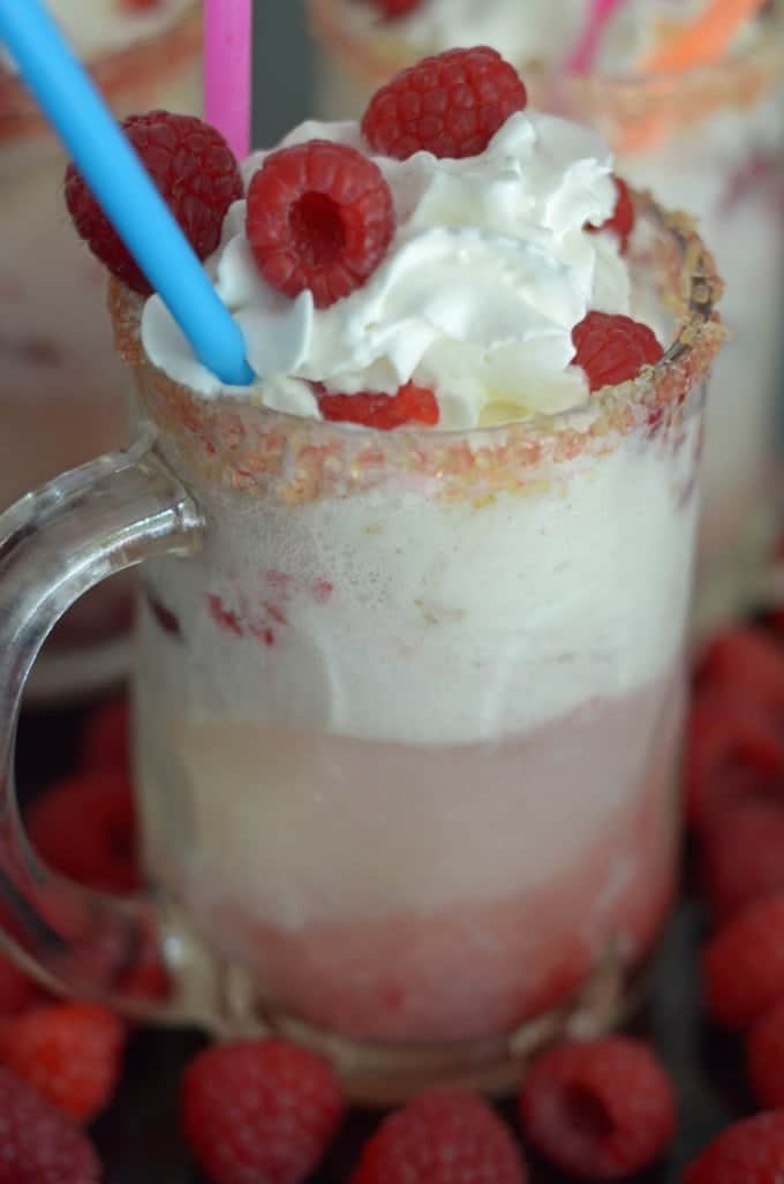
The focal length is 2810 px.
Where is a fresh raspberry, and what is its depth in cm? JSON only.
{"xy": [179, 182], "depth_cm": 36.3}
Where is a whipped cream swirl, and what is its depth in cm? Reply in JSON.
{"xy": [437, 286], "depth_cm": 35.8}
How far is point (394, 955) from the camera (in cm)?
39.6
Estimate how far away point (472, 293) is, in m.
0.360
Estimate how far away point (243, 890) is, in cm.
40.0
